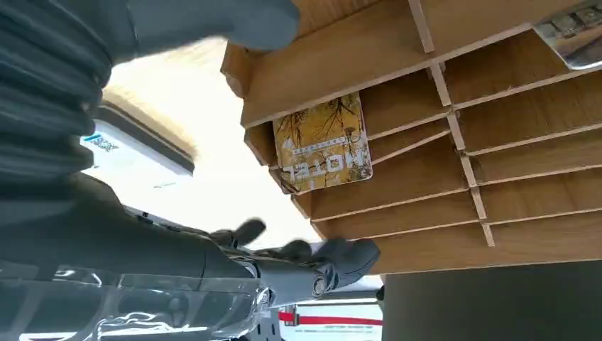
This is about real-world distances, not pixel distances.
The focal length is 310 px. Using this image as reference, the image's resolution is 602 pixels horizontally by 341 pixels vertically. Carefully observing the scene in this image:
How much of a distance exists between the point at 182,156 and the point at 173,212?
0.686 feet

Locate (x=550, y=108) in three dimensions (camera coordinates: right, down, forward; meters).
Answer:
(0.110, -0.029, 0.135)

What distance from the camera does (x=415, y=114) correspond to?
0.145 m

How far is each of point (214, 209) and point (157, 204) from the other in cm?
8.8

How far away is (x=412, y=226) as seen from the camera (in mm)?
193

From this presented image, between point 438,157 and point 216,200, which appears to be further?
point 216,200

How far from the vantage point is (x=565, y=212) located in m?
0.154

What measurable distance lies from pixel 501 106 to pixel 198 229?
1.824 ft

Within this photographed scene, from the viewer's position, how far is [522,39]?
13.0 centimetres

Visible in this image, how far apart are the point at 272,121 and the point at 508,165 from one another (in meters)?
0.128

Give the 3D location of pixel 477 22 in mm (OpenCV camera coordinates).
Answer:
(68, -58, 117)

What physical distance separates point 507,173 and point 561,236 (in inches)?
2.26

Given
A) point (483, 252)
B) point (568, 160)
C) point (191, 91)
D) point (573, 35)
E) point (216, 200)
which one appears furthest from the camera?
point (216, 200)

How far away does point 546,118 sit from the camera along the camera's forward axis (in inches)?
5.27

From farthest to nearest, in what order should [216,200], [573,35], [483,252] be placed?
1. [216,200]
2. [483,252]
3. [573,35]

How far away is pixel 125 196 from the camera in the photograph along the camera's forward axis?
45.2cm

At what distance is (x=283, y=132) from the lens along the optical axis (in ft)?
0.590

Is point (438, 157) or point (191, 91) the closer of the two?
point (438, 157)

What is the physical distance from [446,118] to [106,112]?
10.91 inches

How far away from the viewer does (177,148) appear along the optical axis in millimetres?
342

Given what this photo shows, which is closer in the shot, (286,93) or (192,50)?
(286,93)

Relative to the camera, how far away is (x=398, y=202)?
0.181m

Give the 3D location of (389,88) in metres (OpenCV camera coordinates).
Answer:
(0.046, -0.044, 0.161)
